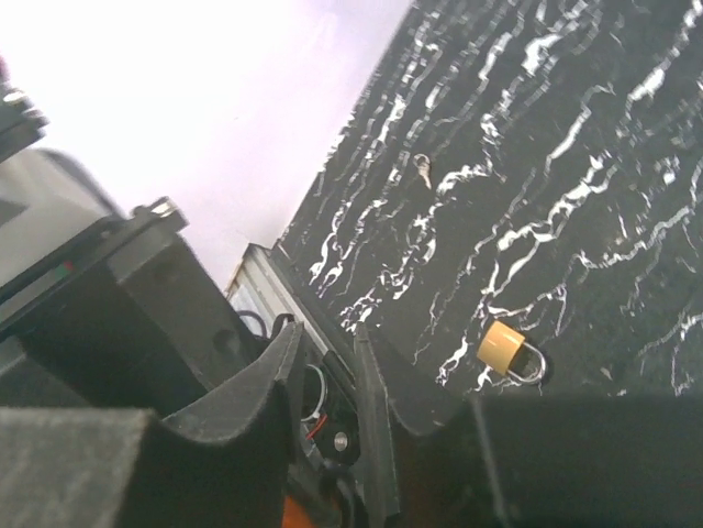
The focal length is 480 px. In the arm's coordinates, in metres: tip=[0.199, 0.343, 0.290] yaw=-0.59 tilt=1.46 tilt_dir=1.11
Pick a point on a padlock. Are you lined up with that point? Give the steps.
Padlock: at (502, 345)
Where the gripper would land, going straight down: (647, 434)
Offset right in the picture: about -0.081 m
Offset up in the picture: about 0.081 m
Picture right, in the arm's axes = (cos(yaw), sin(yaw)) = (cos(-0.59), sin(-0.59)) = (0.831, -0.556)
Picture up, in the arm's axes = (-sin(yaw), cos(yaw)) = (0.556, 0.831)
Move = offset right * picture right + offset up * picture up = -0.081 * (0.831, -0.556) + 0.081 * (0.556, 0.831) = (-0.022, 0.112) m
New position = tip + move = (0.199, 0.343) + (-0.022, 0.112) = (0.177, 0.455) m
Distance to move = sqrt((-0.022)^2 + 0.112^2) = 0.114 m
Lined up (within 0.02 m)? 0.114 >= 0.02, so no
